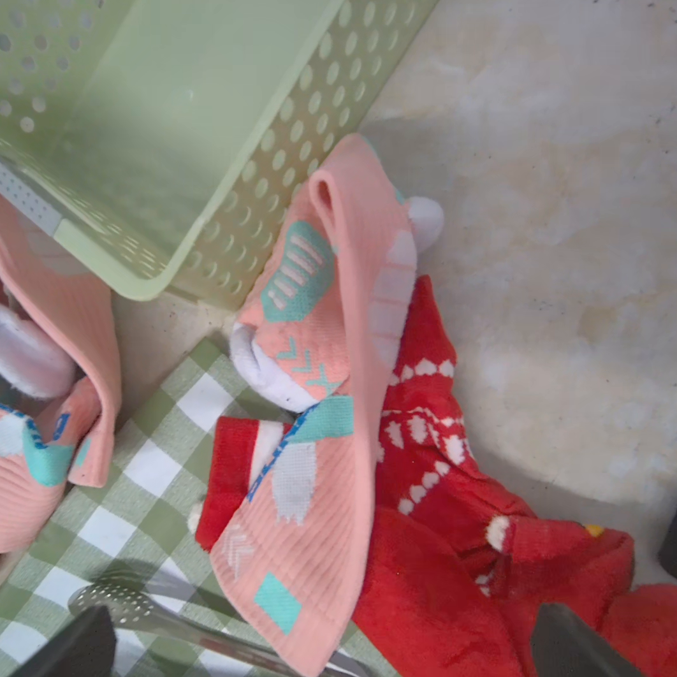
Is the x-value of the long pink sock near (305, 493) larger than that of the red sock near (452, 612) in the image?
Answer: no
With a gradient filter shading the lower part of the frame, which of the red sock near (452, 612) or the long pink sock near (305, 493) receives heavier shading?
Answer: the red sock
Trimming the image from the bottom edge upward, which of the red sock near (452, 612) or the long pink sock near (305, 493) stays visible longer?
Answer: the long pink sock
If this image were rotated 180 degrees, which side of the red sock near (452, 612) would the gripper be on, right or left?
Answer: right
